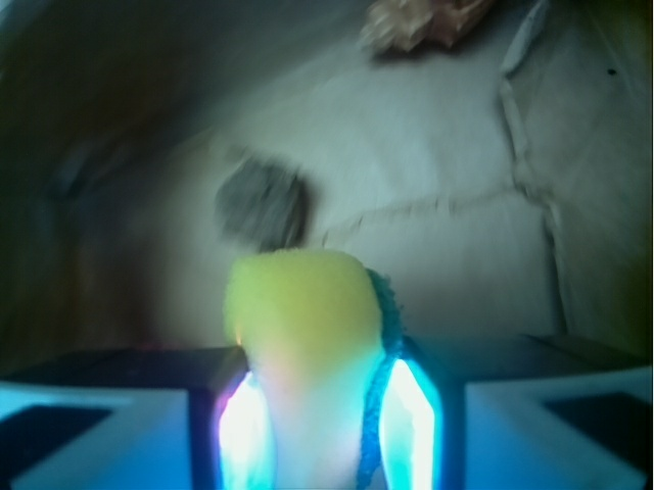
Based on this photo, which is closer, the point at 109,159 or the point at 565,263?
the point at 565,263

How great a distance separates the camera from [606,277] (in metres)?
0.112

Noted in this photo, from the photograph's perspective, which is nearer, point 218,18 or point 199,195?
point 218,18

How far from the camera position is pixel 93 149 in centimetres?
14.8

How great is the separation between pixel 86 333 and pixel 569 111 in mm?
224

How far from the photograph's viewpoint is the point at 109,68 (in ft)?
0.389

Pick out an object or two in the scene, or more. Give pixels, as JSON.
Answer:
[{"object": "green sponge", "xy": [307, 317]}]

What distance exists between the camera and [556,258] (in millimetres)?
117

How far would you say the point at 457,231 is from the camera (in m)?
0.125

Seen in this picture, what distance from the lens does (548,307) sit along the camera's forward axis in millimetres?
118

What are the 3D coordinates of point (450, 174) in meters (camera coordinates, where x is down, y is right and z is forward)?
(-0.028, 0.052, 0.125)

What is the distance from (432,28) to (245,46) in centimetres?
7.1

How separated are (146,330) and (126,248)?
4.1 cm

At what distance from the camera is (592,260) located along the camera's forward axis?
113 millimetres

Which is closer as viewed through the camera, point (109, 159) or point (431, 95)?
point (431, 95)

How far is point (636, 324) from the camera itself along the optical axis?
11.0 cm

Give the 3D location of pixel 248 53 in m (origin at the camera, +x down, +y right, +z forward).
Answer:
(-0.080, -0.025, 0.133)
